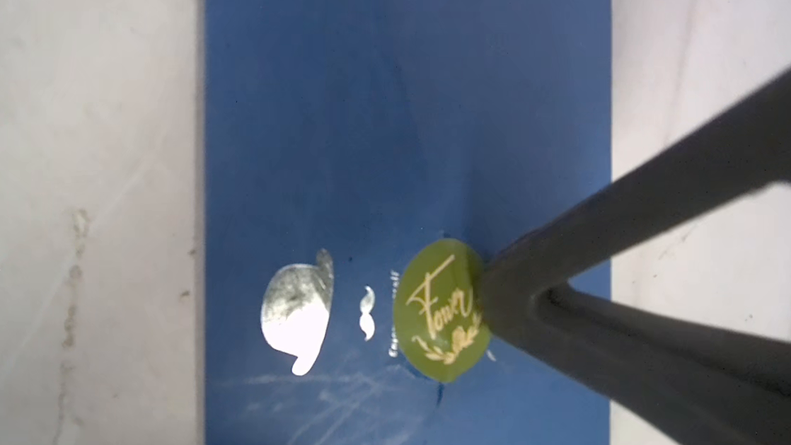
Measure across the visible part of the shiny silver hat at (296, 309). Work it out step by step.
Real size ≈ 1.4 cm
Edge pixels: (263, 303), (329, 316)
Size in pixels = √((329 - 263)² + (316 - 303)²) = 67 px
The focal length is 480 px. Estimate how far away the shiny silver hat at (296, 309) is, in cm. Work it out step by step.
Depth = focal length × real size / size in pixels = 480 × 1.4 / 67 = 10.0 cm
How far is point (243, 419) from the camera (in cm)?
9.2
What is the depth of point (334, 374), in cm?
10.1
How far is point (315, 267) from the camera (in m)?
0.099
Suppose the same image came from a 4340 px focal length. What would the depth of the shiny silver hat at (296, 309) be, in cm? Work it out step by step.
Depth = focal length × real size / size in pixels = 4340 × 1.4 / 67 = 90.7 cm
